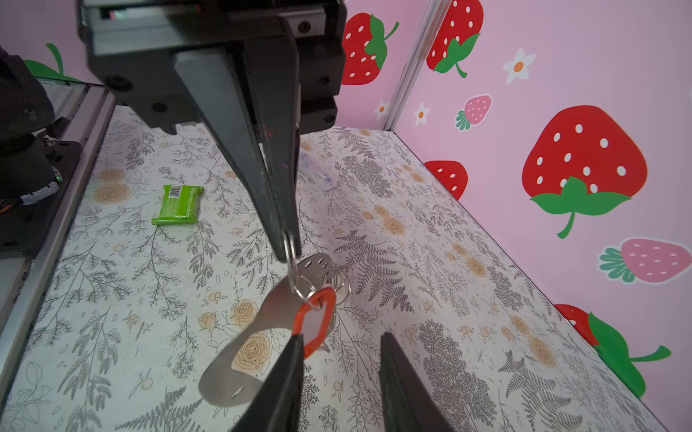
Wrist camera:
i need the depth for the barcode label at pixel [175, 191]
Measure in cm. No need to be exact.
The camera is 36 cm from the barcode label at pixel [175, 191].
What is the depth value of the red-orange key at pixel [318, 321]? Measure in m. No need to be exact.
The depth is 0.12 m.
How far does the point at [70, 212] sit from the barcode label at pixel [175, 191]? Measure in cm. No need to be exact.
Close to 12 cm.
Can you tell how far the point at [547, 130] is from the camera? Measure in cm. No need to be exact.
The point at [547, 130] sits about 48 cm away.
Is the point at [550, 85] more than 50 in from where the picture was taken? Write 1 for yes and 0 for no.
0
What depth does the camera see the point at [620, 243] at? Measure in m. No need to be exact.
That's 0.40 m.
